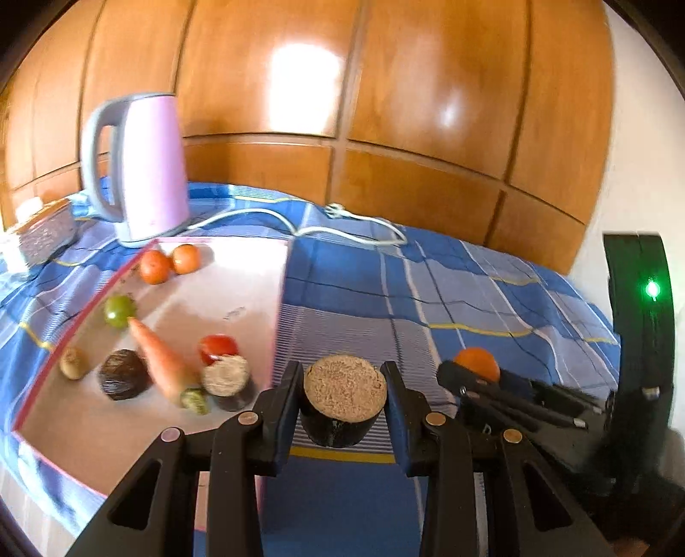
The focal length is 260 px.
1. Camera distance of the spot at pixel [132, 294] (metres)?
0.223
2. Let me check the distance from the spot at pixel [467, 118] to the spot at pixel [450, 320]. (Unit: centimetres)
44.4
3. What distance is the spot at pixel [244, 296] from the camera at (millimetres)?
259
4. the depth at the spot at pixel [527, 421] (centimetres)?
7.7
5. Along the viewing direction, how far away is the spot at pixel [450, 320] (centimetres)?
29.2
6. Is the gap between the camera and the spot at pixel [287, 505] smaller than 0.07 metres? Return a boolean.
False
